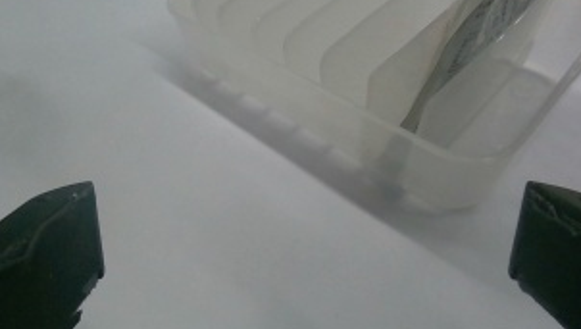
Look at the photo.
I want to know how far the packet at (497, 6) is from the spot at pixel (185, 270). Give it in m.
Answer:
Approx. 0.184 m.
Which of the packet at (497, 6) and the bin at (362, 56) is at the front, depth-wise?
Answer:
The packet.
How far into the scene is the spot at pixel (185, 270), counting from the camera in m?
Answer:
Approx. 0.204 m.
